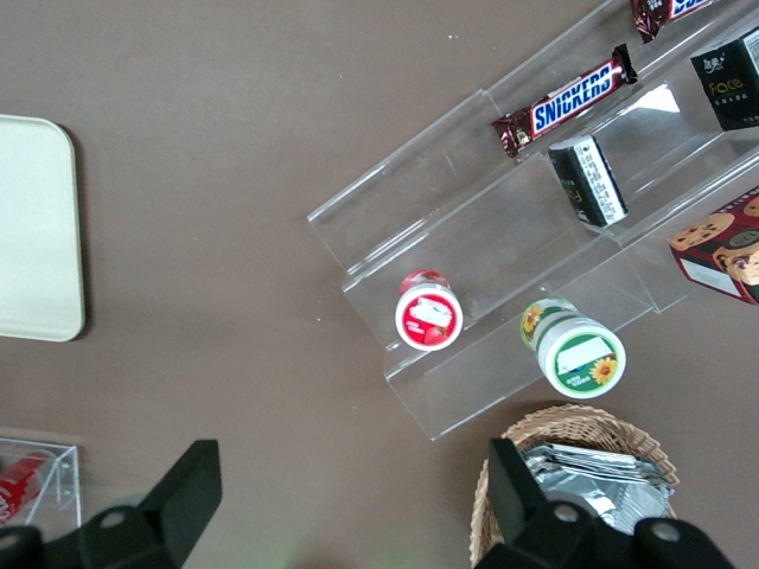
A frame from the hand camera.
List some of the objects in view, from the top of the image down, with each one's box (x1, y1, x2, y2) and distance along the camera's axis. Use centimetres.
- clear acrylic display rack: [308, 0, 759, 439]; 52.2 cm
- chocolate candy bar: [691, 28, 759, 130]; 36.3 cm
- chocolate candy bar: [492, 44, 637, 158]; 46.0 cm
- clear plastic container: [308, 90, 514, 275]; 52.4 cm
- white plastic tray: [0, 115, 84, 341]; 56.0 cm
- chocolate candy bar: [549, 136, 627, 228]; 36.8 cm
- red cookie box: [669, 186, 759, 305]; 31.3 cm
- white jar with red lid: [395, 269, 463, 351]; 37.2 cm
- white jar with green lid: [521, 299, 626, 398]; 30.9 cm
- woven wicker basket: [470, 404, 678, 567]; 54.9 cm
- clear acrylic display rack: [0, 437, 82, 541]; 63.3 cm
- silver foil package: [522, 443, 674, 535]; 50.8 cm

